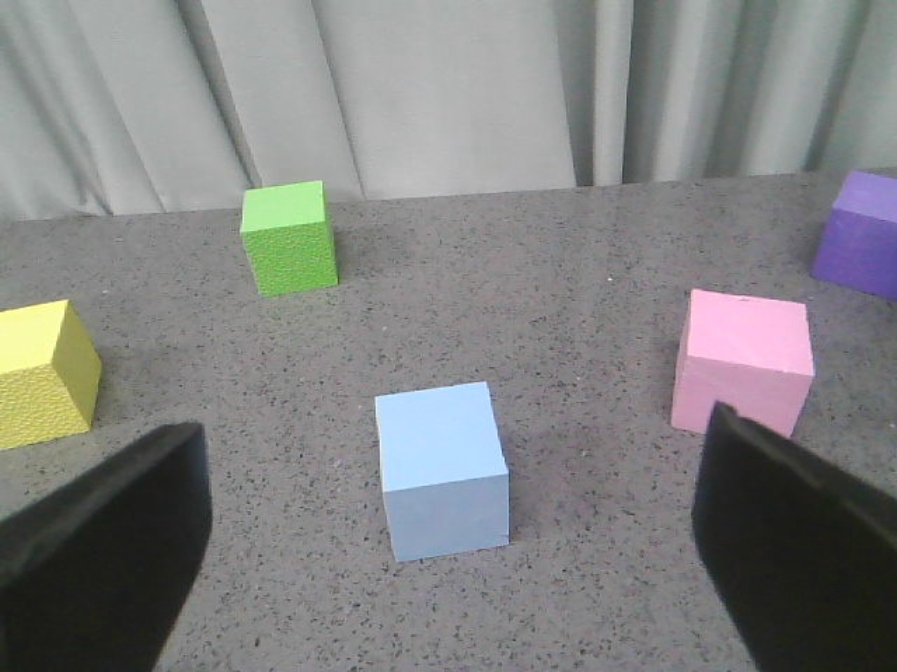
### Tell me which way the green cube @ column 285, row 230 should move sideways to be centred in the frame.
Right

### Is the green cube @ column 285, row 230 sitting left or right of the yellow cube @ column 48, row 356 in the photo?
Right

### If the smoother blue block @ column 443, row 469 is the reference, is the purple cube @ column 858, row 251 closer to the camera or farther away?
Farther

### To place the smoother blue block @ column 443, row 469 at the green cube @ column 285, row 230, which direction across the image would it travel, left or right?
Left

